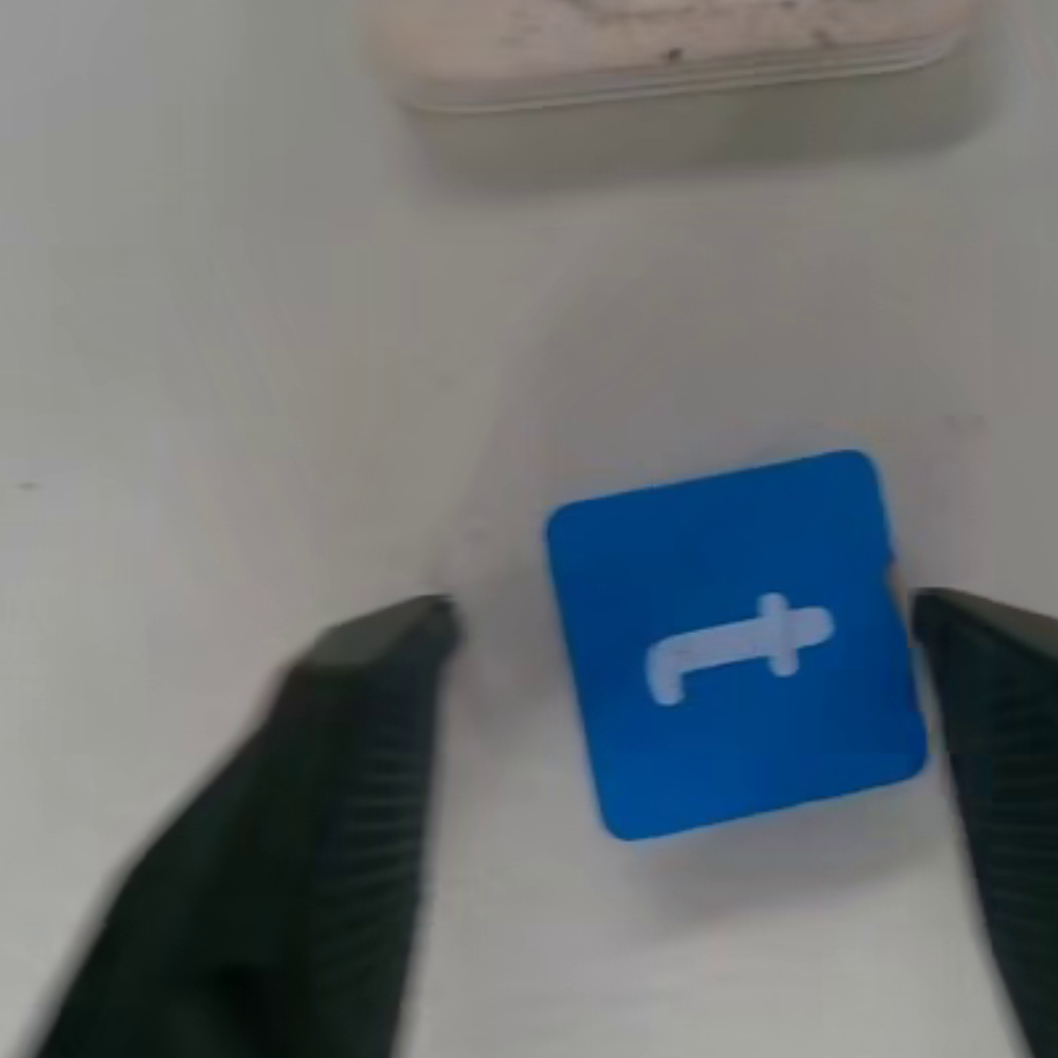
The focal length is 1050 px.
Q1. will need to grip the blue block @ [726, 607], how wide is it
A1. 3.2 cm

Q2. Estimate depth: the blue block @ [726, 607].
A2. 10.0 cm

